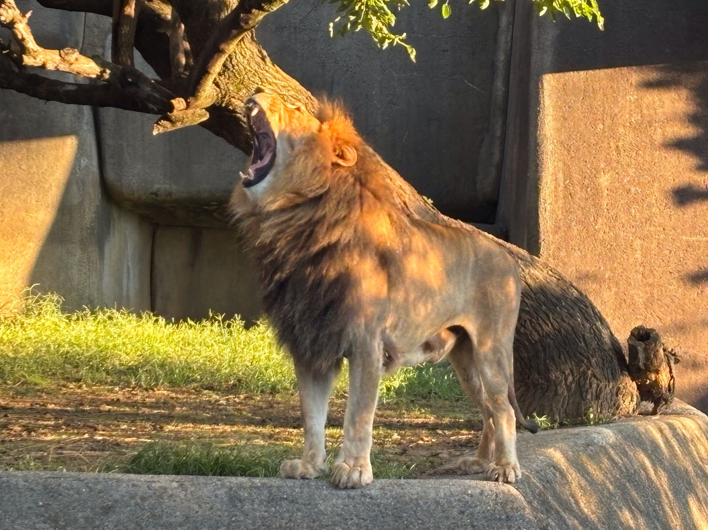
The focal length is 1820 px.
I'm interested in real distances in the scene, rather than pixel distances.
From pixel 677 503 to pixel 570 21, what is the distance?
5.17m

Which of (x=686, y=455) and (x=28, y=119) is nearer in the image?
(x=686, y=455)

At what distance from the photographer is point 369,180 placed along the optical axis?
7121 mm

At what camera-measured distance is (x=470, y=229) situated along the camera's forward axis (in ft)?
29.5

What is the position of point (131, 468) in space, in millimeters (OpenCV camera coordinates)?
(-941, 860, 7679)

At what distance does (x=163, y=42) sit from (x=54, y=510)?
6136mm

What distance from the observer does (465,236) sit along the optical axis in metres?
7.74

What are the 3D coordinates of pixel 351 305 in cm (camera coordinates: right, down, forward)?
(-1, 15, 674)

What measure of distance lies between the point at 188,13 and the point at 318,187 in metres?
3.57

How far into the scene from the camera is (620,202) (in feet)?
45.6

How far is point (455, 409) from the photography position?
12.6 m

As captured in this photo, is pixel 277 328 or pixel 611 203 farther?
pixel 611 203

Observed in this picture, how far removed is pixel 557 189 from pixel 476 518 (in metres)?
7.75

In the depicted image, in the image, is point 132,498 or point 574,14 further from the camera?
point 574,14

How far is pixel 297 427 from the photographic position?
1109cm

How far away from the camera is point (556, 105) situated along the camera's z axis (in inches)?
548

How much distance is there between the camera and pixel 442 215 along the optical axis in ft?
34.0

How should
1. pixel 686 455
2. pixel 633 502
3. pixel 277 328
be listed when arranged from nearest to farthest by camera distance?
pixel 277 328
pixel 633 502
pixel 686 455

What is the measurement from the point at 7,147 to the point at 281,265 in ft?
34.9

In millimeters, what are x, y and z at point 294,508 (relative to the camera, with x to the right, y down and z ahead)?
(-201, 824, 6137)

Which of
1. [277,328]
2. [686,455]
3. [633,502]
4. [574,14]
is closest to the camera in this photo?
[277,328]

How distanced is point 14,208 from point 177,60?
6689 mm

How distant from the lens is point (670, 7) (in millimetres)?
13901
